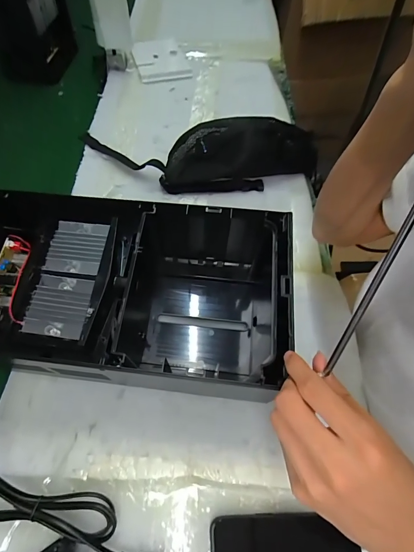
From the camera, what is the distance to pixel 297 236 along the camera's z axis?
531mm

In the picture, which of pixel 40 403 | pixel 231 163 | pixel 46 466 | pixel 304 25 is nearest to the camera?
pixel 46 466

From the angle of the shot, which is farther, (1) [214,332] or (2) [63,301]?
(1) [214,332]

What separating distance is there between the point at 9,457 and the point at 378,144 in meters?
0.461

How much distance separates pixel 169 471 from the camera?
1.105 ft

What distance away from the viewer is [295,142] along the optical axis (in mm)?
571

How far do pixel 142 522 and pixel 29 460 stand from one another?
0.141m

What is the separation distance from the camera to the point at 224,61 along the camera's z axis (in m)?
0.949

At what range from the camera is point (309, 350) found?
42.6 centimetres

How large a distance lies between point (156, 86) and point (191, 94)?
0.308 feet

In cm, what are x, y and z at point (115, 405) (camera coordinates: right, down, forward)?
(-11.7, 16.5, 38.4)

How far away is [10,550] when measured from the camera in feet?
0.980

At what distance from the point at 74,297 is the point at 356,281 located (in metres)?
0.901

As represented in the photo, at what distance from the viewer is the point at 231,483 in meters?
0.338

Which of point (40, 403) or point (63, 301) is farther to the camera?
point (40, 403)

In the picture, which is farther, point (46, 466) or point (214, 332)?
point (214, 332)

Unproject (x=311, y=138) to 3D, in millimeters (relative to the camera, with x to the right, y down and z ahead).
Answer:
(180, -239, 574)

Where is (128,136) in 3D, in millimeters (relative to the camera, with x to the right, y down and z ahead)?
(-161, -282, 643)

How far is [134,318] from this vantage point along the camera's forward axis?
42.7cm

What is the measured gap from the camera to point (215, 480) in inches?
13.20

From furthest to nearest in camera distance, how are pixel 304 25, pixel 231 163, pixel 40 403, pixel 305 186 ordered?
pixel 304 25 → pixel 305 186 → pixel 231 163 → pixel 40 403

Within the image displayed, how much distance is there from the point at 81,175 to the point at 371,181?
0.489m

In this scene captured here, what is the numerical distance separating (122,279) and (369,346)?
0.327m
